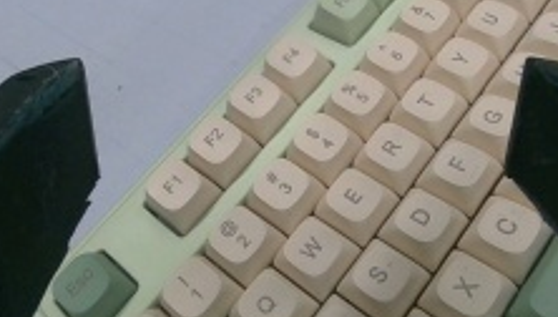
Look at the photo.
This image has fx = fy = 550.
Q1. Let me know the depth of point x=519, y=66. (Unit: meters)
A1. 0.162

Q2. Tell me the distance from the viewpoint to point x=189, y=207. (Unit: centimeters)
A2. 16.3

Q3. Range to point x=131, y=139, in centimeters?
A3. 23.4

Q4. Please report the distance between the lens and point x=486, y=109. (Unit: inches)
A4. 6.2

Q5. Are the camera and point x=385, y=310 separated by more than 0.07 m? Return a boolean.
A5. true

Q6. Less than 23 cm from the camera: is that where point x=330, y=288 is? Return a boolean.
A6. true

